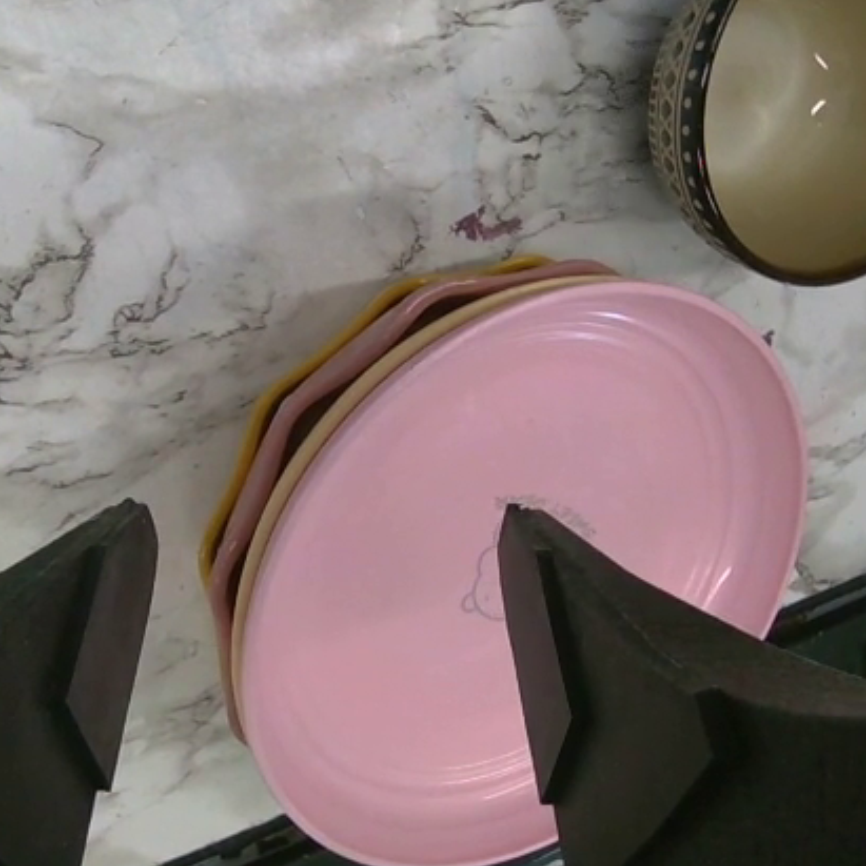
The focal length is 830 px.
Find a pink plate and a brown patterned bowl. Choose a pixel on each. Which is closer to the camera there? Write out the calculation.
Pink plate: at (620, 407), depth ≈ 25.5 cm
Brown patterned bowl: at (799, 159), depth ≈ 29.0 cm
Compare the depths: 25.5 < 29.0
Closer: pink plate
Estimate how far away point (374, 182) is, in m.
0.258
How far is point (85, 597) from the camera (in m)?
0.110
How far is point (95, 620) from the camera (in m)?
0.113
